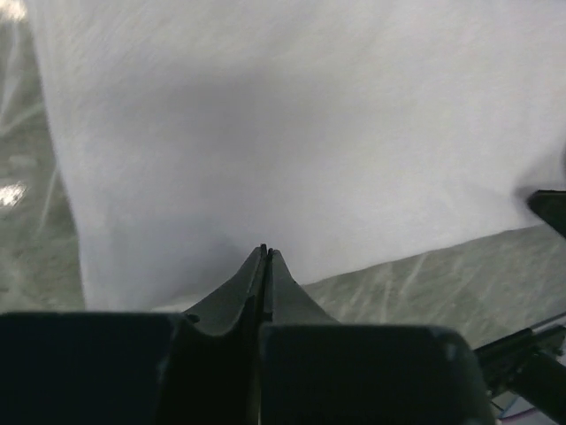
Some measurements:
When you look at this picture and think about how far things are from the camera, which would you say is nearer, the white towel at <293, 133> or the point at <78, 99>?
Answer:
point at <78, 99>
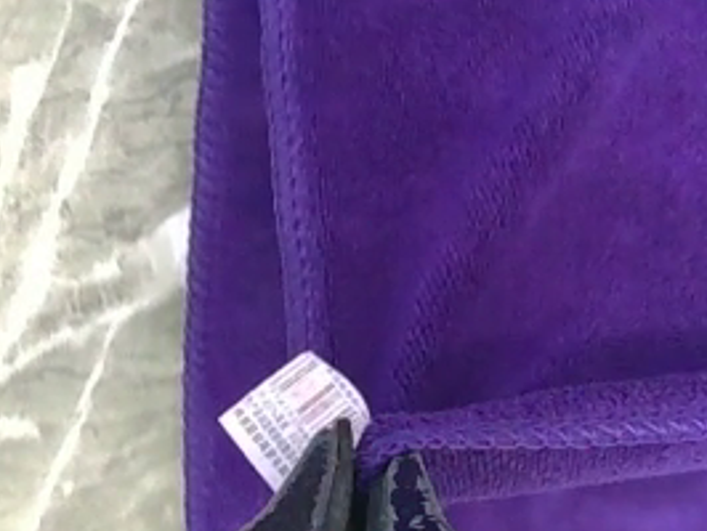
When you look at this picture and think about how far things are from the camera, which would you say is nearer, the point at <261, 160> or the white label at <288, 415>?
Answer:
white label at <288, 415>
